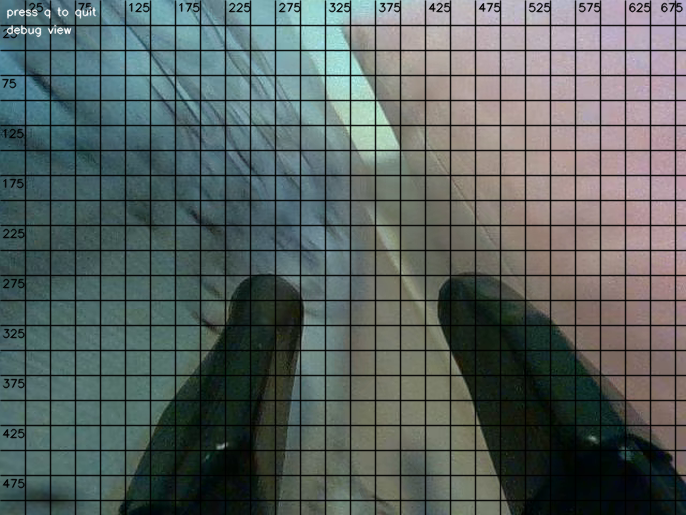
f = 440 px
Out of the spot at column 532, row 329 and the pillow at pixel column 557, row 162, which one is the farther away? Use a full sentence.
Looking at the spot at column 532, row 329 and the pillow at pixel column 557, row 162, the one further back is the pillow at pixel column 557, row 162.

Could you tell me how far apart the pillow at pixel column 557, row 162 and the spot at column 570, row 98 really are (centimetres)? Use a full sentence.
In the real scene, the pillow at pixel column 557, row 162 and the spot at column 570, row 98 are separated by 3.3 centimeters, point to point.

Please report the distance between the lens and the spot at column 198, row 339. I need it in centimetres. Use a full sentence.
The spot at column 198, row 339 appears at a camera distance of 10.6 centimeters.

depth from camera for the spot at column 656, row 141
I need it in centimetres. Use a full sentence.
The camera is separated from the spot at column 656, row 141 by 17.4 centimeters.

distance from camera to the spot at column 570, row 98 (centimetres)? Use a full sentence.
The spot at column 570, row 98 sits 19.6 centimeters from the camera.

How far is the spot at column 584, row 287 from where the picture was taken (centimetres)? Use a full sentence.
The camera is separated from the spot at column 584, row 287 by 17.1 centimeters.

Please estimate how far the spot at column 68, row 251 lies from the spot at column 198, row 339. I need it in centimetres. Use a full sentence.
The segment joining the spot at column 68, row 251 and the spot at column 198, row 339 has a length of 3.5 centimeters.

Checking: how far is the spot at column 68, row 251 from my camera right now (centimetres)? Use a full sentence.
From the viewpoint of this photo, the spot at column 68, row 251 is 8.7 centimeters away.

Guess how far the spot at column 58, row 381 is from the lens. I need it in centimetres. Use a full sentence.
Relative to the camera, the spot at column 58, row 381 sits at a depth of 8.2 centimeters.

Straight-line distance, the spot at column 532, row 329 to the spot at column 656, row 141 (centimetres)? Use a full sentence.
The vector from the spot at column 532, row 329 to the spot at column 656, row 141 has a length of 14.9 centimeters.

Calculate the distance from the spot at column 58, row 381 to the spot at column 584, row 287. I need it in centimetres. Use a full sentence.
Measured in 3D, the distance from the spot at column 58, row 381 to the spot at column 584, row 287 is 17.3 centimeters.

